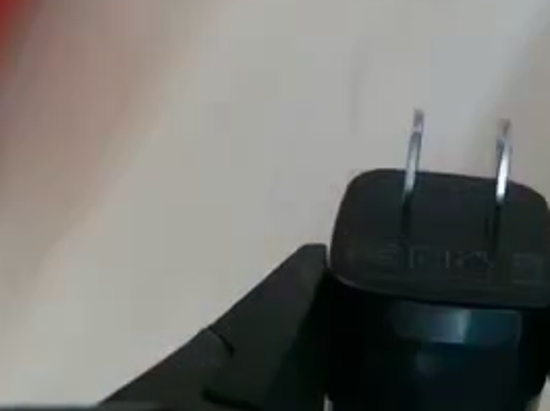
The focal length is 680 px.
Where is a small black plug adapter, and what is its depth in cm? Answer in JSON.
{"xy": [441, 374], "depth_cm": 8.5}
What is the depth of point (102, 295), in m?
0.199
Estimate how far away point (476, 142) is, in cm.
18.9
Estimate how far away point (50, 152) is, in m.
0.204
